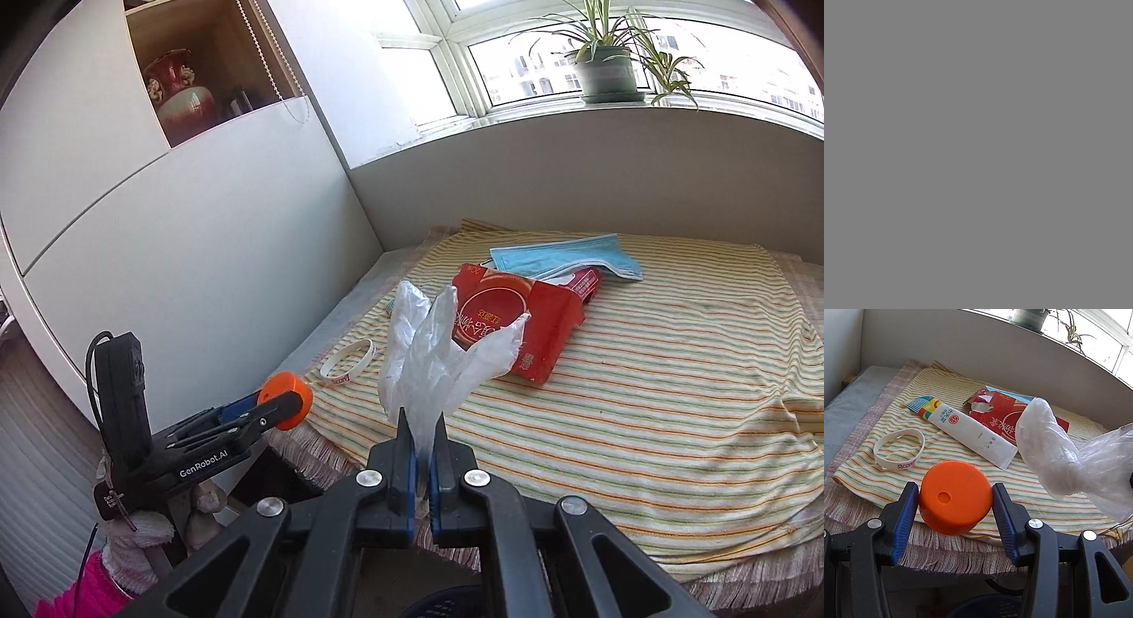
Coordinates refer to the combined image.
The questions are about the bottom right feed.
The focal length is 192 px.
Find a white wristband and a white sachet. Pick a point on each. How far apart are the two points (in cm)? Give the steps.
White wristband: at (900, 449), depth ≈ 23.3 cm
White sachet: at (968, 429), depth ≈ 26.5 cm
Difference across the image ≈ 9.1 cm
Depth difference = 26.5 − 23.3 = 3.2 cm
Distance = √(difference across the image² + depth difference²) = √(9.1² + 3.2²) = 9.6 cm
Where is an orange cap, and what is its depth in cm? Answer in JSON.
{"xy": [954, 497], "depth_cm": 10.4}
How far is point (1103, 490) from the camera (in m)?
0.119
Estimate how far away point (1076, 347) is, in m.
0.463
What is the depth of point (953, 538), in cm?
16.6
